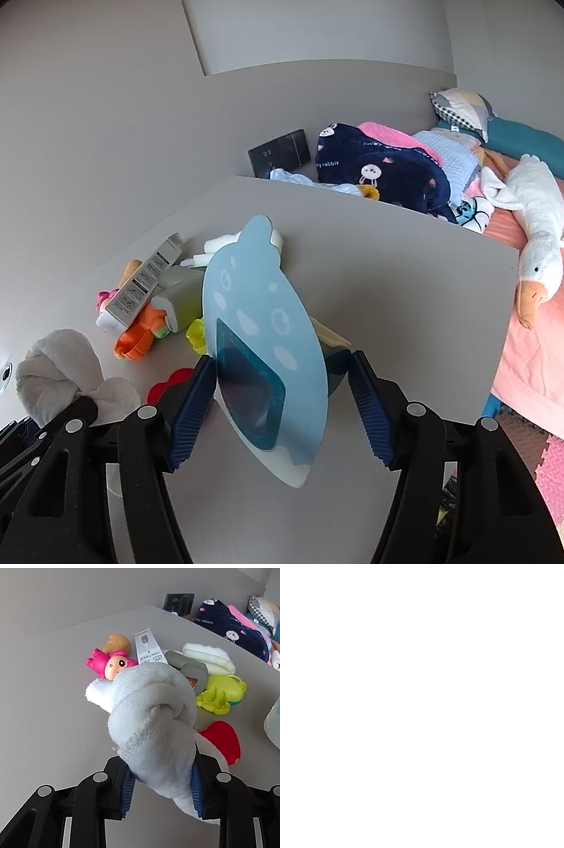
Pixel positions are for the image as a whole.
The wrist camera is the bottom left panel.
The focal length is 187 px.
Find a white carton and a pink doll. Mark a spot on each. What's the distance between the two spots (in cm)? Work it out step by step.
White carton: at (147, 650), depth: about 19.8 cm
Pink doll: at (114, 662), depth: about 19.0 cm
Offset in the image plane: about 3.7 cm
Depth offset = 19.8 - 19.0 = 0.8 cm
Distance = sqrt(offset in the image plane^2 + depth offset^2) = sqrt(3.7^2 + 0.8^2) = 3.8 cm
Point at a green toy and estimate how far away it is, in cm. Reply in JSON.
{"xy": [220, 693], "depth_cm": 21.1}
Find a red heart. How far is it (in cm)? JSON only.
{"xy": [223, 738], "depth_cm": 16.7}
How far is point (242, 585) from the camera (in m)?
1.05
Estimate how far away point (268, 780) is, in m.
0.17
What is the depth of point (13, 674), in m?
0.19
